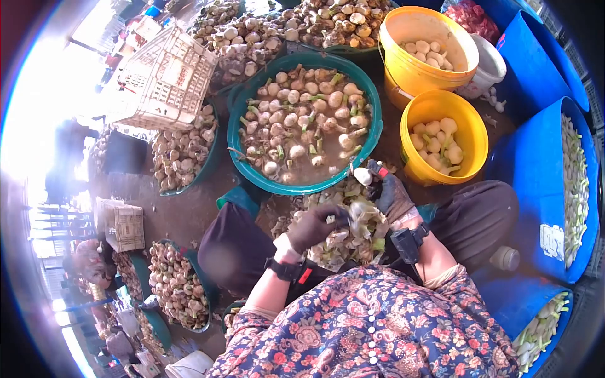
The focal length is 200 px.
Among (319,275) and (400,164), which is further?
(400,164)

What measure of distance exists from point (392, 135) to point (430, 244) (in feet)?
1.661

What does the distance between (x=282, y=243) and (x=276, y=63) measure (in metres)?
0.668

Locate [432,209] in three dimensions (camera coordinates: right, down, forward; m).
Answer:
(0.299, 0.040, 0.437)

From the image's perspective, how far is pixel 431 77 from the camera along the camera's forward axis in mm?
372

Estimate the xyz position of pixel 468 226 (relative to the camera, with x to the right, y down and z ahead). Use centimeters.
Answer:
(31.7, 6.7, 30.8)

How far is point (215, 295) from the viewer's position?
865mm

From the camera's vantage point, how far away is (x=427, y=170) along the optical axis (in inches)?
16.76

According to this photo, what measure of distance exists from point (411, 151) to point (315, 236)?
31.4cm

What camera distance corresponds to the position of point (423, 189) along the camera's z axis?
2.211 feet

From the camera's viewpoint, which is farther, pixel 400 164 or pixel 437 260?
pixel 400 164

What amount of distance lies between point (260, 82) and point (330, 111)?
314 mm

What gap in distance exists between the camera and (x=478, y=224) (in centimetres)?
29.1

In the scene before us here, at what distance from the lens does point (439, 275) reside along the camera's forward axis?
0.289m

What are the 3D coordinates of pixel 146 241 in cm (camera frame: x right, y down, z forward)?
(-136.9, 38.0, 107.9)

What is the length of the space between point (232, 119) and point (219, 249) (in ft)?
1.643

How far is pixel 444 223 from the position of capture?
35.2cm

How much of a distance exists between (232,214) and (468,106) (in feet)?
2.511

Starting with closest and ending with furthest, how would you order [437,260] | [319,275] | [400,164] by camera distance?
[437,260] → [319,275] → [400,164]

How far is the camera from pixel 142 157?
110.0 cm

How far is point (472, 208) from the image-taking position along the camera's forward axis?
1.001ft

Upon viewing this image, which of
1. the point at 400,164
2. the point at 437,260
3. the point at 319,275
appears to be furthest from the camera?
the point at 400,164
